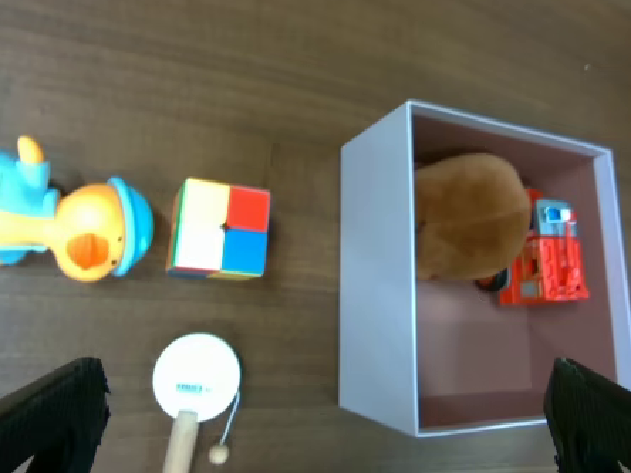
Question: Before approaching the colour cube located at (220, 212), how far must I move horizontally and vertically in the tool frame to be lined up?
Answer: Left 6.0 centimeters, then down 3.9 centimeters

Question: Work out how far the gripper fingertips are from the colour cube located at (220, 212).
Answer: 17.9 centimeters

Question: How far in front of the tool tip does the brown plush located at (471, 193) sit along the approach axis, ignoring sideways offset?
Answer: 20.8 centimeters

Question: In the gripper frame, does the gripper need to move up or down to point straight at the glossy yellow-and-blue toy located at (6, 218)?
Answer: Down

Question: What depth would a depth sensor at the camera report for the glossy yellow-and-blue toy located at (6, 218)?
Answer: 21.9 centimeters

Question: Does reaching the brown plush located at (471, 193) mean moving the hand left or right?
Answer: Right

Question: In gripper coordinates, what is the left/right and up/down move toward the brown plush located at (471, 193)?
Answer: Right 9.4 centimeters, then down 4.6 centimeters

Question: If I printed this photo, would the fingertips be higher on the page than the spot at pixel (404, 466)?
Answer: Yes

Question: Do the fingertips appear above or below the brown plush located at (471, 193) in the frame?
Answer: Below

